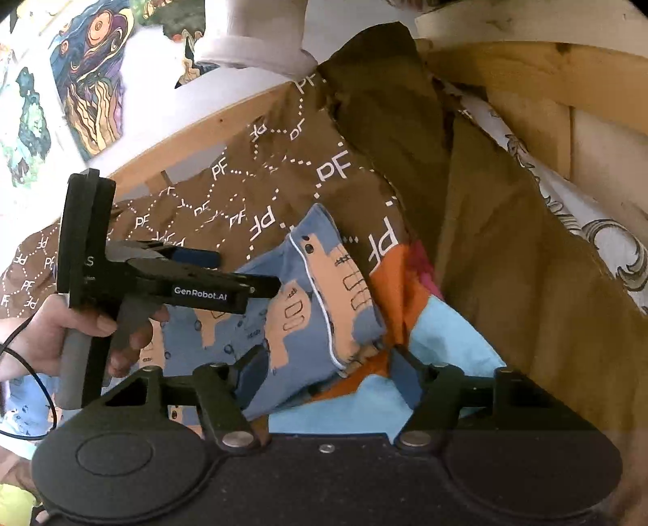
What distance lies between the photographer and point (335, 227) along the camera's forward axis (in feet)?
0.699

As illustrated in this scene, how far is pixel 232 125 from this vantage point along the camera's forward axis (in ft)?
1.516

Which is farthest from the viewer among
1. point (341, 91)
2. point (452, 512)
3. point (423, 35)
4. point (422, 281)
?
point (423, 35)

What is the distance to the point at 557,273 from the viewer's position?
11.6 cm

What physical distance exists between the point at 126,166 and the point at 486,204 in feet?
2.030

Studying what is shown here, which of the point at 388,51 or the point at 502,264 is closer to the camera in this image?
the point at 502,264

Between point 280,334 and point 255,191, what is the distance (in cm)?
17.7

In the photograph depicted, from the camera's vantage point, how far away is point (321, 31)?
423 millimetres

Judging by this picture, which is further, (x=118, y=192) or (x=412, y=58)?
(x=118, y=192)

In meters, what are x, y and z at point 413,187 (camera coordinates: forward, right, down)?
(0.230, 0.069, -0.074)

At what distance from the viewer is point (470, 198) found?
0.171 metres

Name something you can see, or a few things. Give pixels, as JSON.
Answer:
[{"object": "patterned white sheet", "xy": [587, 218]}]

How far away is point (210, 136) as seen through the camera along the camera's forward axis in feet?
1.543

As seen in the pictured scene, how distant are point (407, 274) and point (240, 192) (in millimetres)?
301

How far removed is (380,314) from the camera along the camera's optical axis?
0.516ft

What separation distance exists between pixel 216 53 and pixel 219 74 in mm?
341

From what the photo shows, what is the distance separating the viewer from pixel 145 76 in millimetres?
423

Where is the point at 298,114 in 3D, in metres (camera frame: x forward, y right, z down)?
(0.354, -0.040, -0.217)
